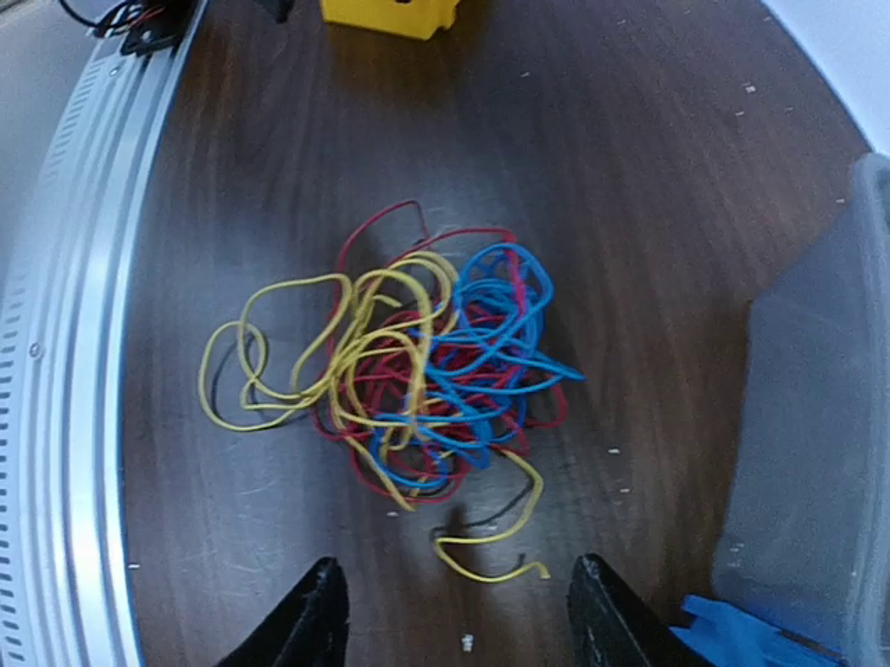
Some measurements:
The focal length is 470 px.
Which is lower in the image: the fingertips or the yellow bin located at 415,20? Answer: The fingertips
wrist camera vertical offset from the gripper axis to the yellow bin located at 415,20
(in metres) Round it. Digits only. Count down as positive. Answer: -0.19
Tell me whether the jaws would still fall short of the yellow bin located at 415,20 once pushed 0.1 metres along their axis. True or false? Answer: True
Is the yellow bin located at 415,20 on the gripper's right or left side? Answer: left
